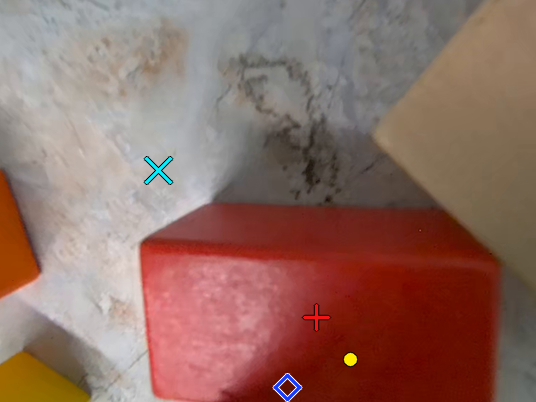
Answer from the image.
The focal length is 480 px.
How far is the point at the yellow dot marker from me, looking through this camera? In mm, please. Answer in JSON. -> {"estimate_mm": 77}
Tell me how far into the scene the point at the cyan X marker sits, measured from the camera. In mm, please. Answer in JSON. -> {"estimate_mm": 110}
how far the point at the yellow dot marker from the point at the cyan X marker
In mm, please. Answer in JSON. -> {"estimate_mm": 58}
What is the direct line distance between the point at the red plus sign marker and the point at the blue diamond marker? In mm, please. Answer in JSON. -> {"estimate_mm": 13}
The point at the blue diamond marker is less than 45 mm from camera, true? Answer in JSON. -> {"estimate": false}
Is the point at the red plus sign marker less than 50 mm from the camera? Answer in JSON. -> {"estimate": false}
